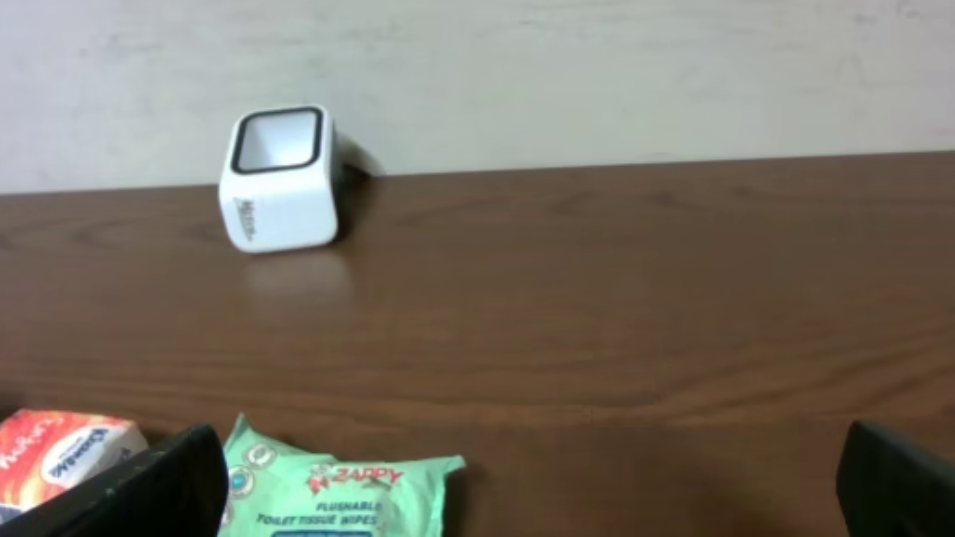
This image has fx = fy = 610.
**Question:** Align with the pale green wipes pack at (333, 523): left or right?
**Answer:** left

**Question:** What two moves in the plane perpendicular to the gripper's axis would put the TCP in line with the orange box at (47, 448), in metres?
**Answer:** 0.23 left, then 0.13 down

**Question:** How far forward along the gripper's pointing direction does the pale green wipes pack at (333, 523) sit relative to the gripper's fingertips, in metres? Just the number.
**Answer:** 0.10

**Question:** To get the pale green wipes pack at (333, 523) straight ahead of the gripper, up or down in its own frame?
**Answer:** down

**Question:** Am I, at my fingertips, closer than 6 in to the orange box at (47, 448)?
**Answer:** nope

